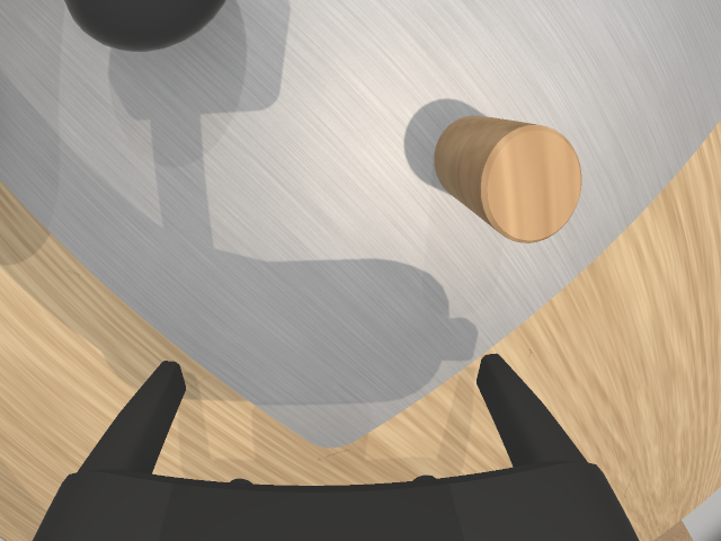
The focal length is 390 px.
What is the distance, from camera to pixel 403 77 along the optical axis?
10.1 cm

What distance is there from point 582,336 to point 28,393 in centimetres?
26.5

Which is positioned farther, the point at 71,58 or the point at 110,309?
the point at 110,309

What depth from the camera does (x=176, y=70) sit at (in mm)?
92

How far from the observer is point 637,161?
117mm

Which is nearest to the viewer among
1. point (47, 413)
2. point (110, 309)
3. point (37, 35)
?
point (37, 35)

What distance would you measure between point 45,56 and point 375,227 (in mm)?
123

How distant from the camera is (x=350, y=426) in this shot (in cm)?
15.3

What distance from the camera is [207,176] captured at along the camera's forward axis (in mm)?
106

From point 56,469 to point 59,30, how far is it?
0.236 metres

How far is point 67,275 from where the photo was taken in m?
0.116

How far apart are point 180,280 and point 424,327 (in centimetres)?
8.5

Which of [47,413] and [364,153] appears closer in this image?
[364,153]

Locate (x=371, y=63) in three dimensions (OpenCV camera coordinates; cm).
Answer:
(0.4, -5.7, 9.8)

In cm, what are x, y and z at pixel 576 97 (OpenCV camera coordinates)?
(7.2, -5.6, 10.6)

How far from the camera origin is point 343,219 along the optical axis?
0.382 feet

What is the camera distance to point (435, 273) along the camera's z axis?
127 millimetres
